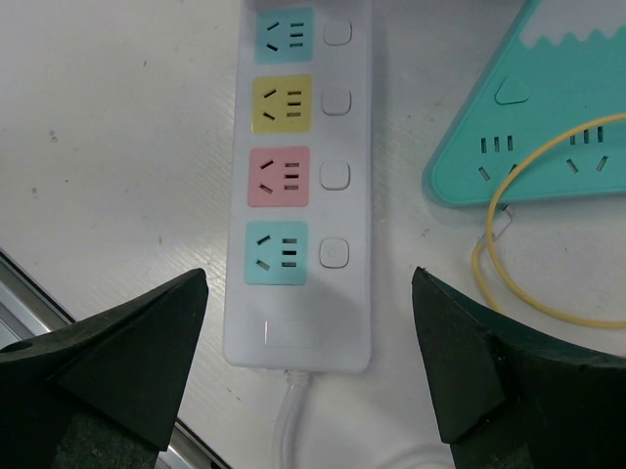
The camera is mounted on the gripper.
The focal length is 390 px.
1. Is pixel x=215, y=295 more remote from the camera than pixel x=248, y=342? Write 1 for yes and 0 for no.
1
2. How much is the distance from pixel x=215, y=295 to pixel x=331, y=77?
0.146 m
3. Depth of pixel x=360, y=263 from the viewer?
0.198 m
4. Pixel x=122, y=451 vs pixel x=332, y=63, which is nearer the lens?
pixel x=122, y=451
5. distance from camera to pixel x=569, y=309?
0.209 m
